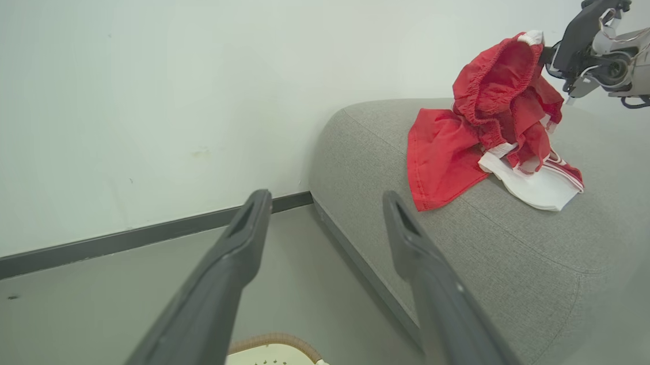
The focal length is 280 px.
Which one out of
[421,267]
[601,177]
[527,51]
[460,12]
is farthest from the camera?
[460,12]

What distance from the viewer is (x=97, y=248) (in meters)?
0.55

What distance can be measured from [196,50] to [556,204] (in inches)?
22.96

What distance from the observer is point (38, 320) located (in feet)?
1.43

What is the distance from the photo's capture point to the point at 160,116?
489 millimetres

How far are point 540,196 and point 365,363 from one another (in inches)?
15.20

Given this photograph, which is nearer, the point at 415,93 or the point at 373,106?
the point at 373,106

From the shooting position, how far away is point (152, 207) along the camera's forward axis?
0.57 metres

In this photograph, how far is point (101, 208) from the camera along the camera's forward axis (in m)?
0.52

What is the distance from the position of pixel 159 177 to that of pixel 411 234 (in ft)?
1.91

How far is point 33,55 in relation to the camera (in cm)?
35.9

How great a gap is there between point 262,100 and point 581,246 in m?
0.56

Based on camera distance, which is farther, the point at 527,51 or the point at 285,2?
the point at 285,2

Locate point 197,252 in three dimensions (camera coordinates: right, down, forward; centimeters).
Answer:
(-28.3, 15.5, 61.5)

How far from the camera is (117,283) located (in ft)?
1.70

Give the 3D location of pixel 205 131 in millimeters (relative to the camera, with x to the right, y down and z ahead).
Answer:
(-233, -99, 545)

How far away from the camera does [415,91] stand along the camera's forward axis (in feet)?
2.56

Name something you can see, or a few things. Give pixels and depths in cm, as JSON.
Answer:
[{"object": "clothing", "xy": [472, 136], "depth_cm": 40.3}, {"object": "seat", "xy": [501, 246], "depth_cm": 33.8}]
